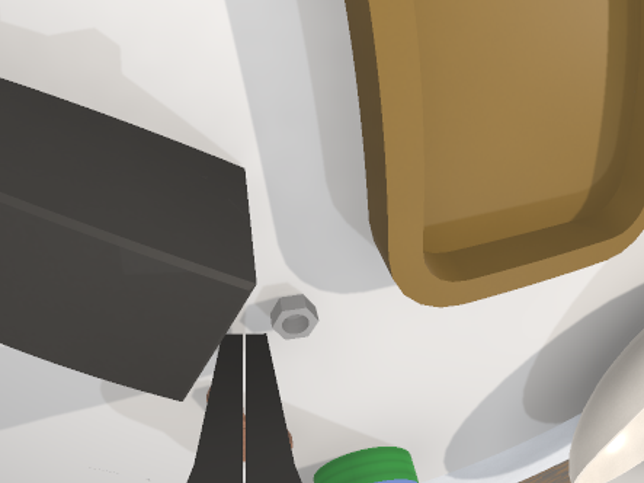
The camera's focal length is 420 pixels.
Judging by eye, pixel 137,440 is 0.125 m from the camera.
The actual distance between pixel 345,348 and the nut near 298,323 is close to 0.019 m.
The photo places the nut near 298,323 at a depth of 0.102 m.
